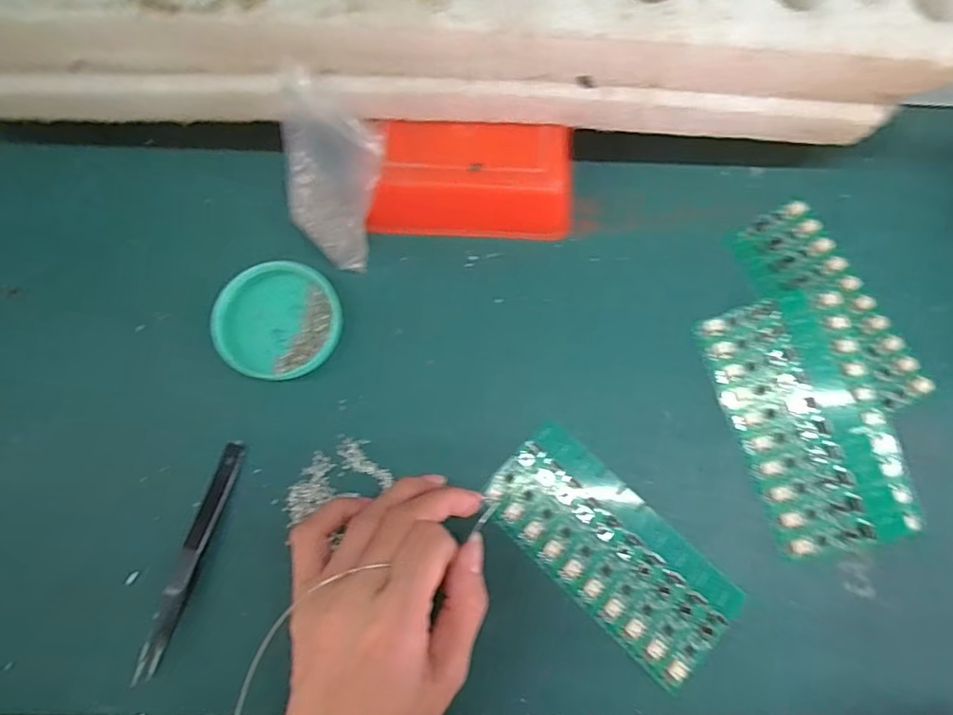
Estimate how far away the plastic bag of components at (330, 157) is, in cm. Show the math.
Endpoints: (295, 69), (362, 271)
True size ≈ 11.4 cm
Apparent size = √((362 - 295)² + (271 - 69)²) = 213 px
Focal length ≈ 550 px
Distance = focal length · true size / apparent size = 550 · 11.4 / 213 = 29.4 cm
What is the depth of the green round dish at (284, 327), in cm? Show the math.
Endpoints: (209, 320), (342, 320)
True size ≈ 7.6 cm
Apparent size = 342 - 209 = 133 px
Distance = focal length · true size / apparent size = 550 · 7.6 / 133 = 31.4 cm
